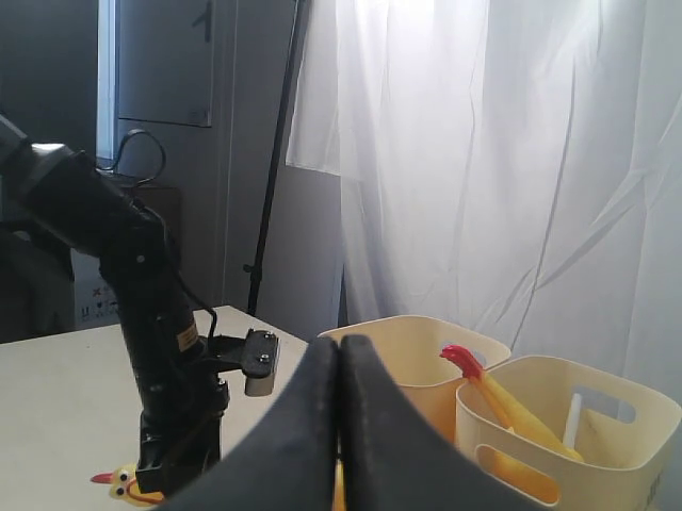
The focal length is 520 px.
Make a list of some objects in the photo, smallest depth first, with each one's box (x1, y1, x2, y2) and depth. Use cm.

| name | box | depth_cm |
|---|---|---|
| yellow rubber chicken | [91, 464, 164, 507] | 46.1 |
| yellow rubber chicken | [441, 345, 584, 504] | 50.9 |
| cream plastic bin | [456, 357, 682, 511] | 62.1 |
| cream plastic bin | [320, 315, 510, 442] | 78.1 |
| white curtain | [288, 0, 682, 401] | 88.6 |

